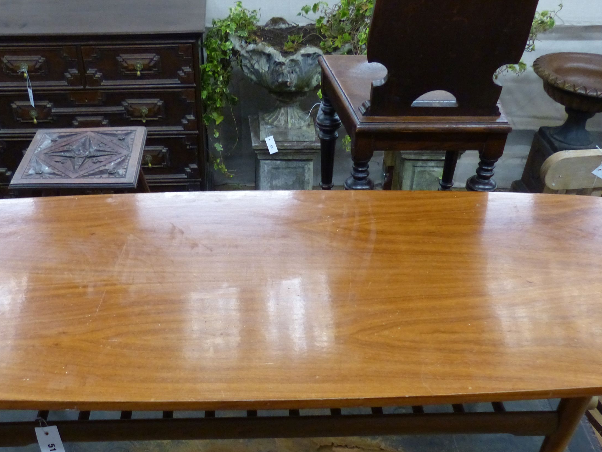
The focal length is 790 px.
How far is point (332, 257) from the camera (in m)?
1.444
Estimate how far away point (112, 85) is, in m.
2.316
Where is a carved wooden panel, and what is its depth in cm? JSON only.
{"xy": [81, 158], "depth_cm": 191.0}
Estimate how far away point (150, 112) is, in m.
2.370
